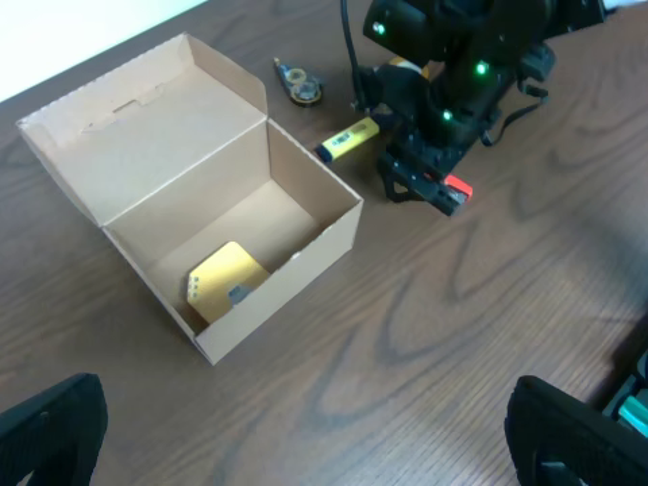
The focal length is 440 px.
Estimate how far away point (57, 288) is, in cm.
46.0
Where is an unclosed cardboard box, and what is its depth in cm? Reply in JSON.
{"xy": [166, 154], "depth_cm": 42.7}
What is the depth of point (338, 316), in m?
0.450
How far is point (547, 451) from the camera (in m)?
0.081
